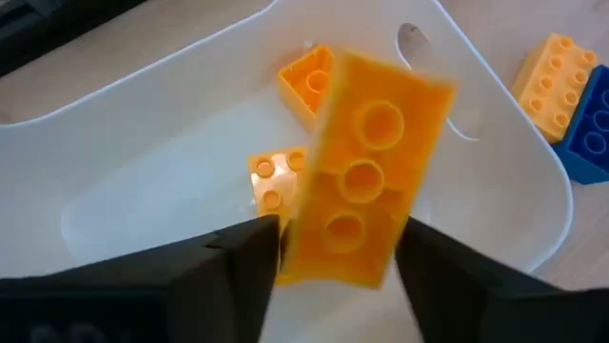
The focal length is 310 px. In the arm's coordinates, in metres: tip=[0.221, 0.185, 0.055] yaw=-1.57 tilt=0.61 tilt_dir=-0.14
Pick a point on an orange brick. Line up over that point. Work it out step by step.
Orange brick: at (366, 186)
Spot straight below the gripper: (336, 228)
Error right in the picture ≈ 0.004 m
Error up in the picture ≈ 0.009 m
Picture right, in the arm's axes = (cos(yaw), sin(yaw)) = (cos(-1.57), sin(-1.57)) = (0.001, -1.000)
Picture up, in the arm's axes = (-sin(yaw), cos(yaw)) = (1.000, 0.001)
Move = error right × picture right + error up × picture up = 0.004 × (0.001, -1.000) + 0.009 × (1.000, 0.001) = (0.009, -0.004) m
New position = tip + move = (0.221, 0.185) + (0.009, -0.004) = (0.230, 0.181) m
Length of the move = √(0.009² + (-0.004)²) = 0.010 m
Lined up before moving (within 0.02 m)? 0.010 < 0.02, so yes
